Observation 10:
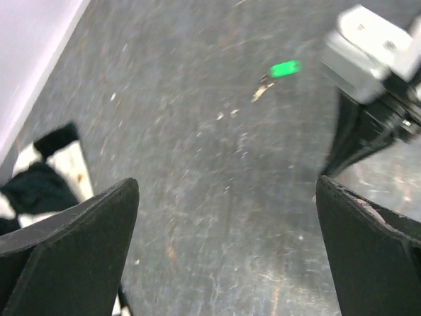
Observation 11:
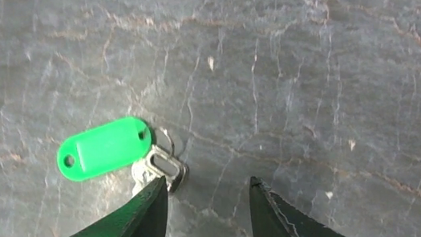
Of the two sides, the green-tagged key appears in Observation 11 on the left.
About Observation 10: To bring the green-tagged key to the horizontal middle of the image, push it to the left.
